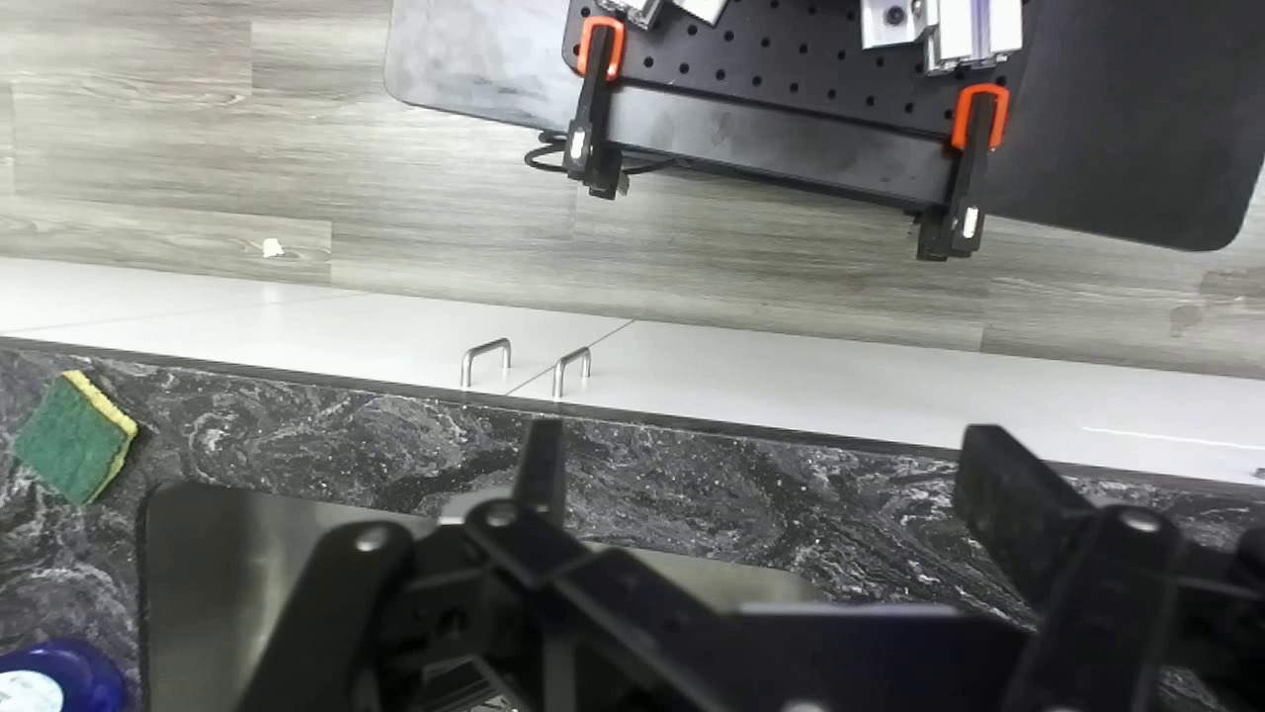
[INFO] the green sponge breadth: 8 cm
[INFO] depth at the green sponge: 56 cm
